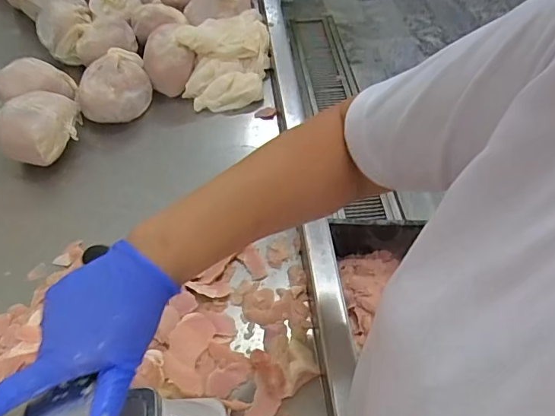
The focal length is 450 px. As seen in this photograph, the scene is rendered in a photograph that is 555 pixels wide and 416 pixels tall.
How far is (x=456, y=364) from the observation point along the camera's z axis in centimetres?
24.2

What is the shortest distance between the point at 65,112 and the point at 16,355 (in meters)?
0.43

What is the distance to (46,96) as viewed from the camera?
76.8cm

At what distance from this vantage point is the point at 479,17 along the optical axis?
2550 mm

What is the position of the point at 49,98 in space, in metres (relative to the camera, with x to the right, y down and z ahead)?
(-0.397, -0.189, 0.767)

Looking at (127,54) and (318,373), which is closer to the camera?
(318,373)

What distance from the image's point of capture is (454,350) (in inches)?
9.73

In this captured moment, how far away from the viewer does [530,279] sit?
0.22 m

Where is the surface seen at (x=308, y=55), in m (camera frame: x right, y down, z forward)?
(0.155, -0.798, 2.450)

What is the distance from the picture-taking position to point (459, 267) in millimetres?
263

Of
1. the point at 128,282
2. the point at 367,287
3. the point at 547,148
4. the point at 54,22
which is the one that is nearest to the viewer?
the point at 547,148

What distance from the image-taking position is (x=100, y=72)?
815 millimetres

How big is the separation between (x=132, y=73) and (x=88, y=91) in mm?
89

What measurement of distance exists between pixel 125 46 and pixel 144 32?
51mm

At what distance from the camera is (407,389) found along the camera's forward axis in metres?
0.28

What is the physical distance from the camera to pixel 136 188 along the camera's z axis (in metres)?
0.74

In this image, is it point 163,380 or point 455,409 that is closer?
point 455,409

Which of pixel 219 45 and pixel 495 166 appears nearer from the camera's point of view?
pixel 495 166

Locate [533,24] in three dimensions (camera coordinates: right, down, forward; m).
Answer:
(0.131, -0.094, 0.250)

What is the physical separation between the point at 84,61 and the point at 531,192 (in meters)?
0.92

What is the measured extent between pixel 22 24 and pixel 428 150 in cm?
120.3

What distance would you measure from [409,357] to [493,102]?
15.7 cm

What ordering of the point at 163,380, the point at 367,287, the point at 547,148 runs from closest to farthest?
the point at 547,148 < the point at 163,380 < the point at 367,287
